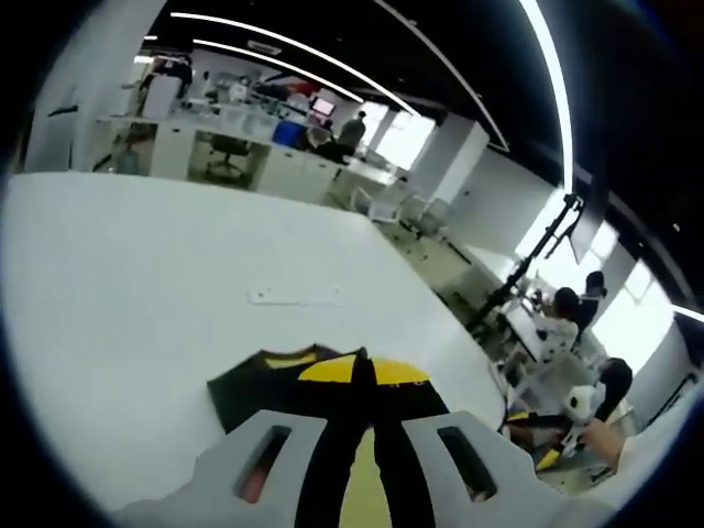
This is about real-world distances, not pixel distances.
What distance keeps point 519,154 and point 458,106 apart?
161.6 centimetres

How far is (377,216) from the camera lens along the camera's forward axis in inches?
96.56

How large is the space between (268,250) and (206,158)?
2994 mm

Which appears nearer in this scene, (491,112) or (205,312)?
(205,312)

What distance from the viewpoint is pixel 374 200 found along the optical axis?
236.1cm

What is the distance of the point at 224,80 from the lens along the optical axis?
3.699m

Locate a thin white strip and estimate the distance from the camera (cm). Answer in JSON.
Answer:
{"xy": [292, 295], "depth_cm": 56.0}

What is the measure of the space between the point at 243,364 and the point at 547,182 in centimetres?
511.3

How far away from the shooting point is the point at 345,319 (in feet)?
1.925

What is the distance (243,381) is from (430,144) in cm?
480.2

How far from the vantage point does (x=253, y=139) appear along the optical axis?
181.5 cm

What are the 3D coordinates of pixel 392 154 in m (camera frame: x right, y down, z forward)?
(0.829, -2.848, 5.909)

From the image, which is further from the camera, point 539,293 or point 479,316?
point 539,293

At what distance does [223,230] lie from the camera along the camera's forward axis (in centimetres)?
61.6

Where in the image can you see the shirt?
[297,385]

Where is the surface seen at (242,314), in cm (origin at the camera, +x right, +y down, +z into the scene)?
(-25.1, 11.7, 43.6)

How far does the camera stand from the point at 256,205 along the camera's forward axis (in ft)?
2.748

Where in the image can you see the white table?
(142, 286)

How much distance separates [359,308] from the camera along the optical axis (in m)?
0.647

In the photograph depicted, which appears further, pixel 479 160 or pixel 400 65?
pixel 479 160
